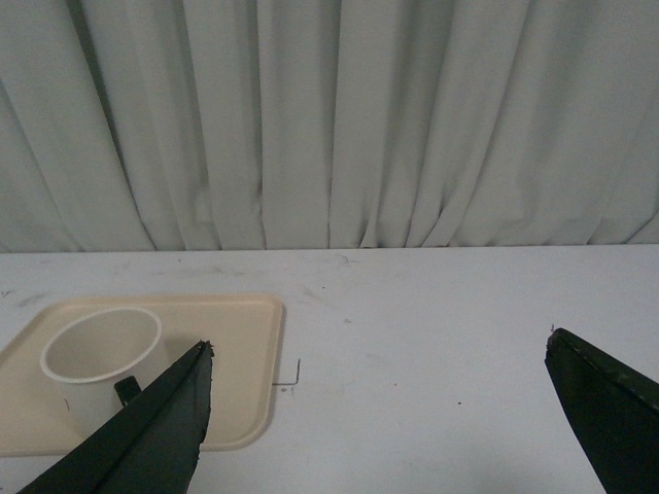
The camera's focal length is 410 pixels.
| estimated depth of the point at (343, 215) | 61.6 cm. |
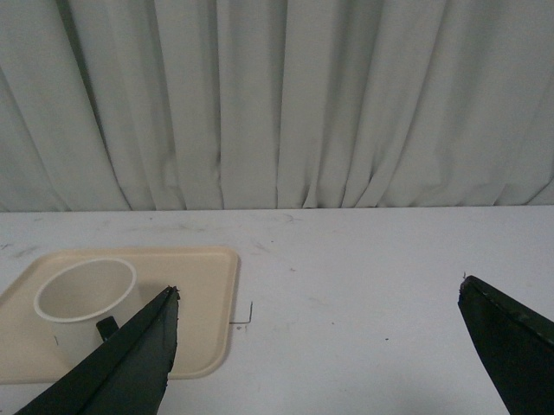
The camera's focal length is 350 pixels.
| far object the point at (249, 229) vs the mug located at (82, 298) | The point at (249, 229). |
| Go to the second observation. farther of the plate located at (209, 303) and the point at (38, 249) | The point at (38, 249). |
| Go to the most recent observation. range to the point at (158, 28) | 45.4 cm. |
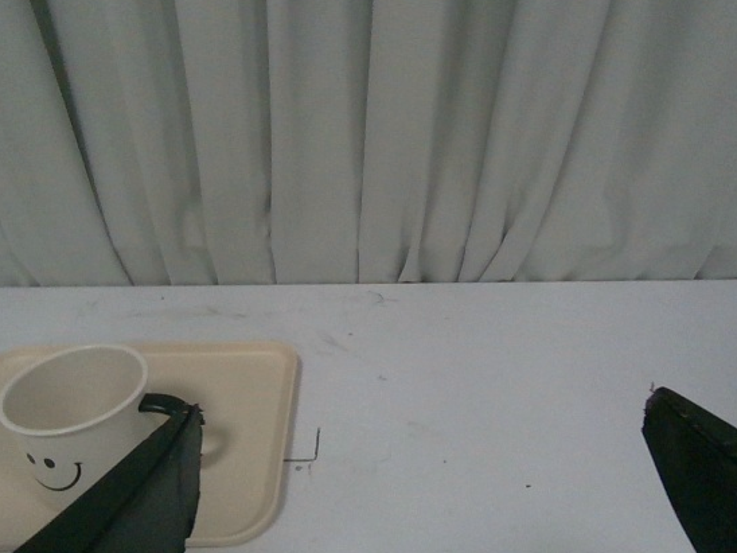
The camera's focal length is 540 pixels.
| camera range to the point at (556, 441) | 44.5 cm. |
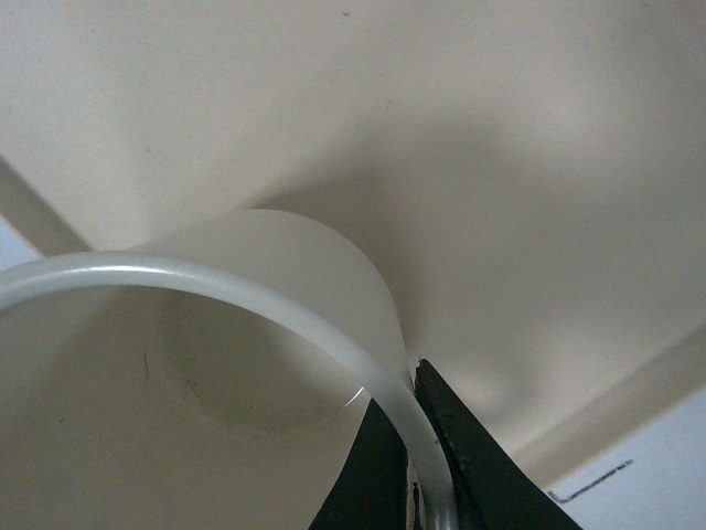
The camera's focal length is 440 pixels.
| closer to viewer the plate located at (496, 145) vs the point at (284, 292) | The point at (284, 292). |
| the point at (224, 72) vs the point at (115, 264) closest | The point at (115, 264). |
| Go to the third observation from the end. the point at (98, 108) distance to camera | 54.0 cm. |
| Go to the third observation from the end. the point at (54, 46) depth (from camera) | 47.7 cm. |
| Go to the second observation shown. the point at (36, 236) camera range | 59.3 cm. |
